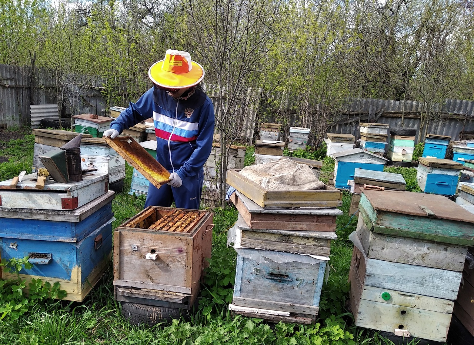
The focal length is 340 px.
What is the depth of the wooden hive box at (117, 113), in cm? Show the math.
Endpoints: (109, 108), (126, 108)
True size ≈ 36.7 cm
Size in pixels = 126 − 109 = 17 px
Depth = focal length × true size ÷ size in pixels = 340 × 36.7 ÷ 17 = 734.0 cm
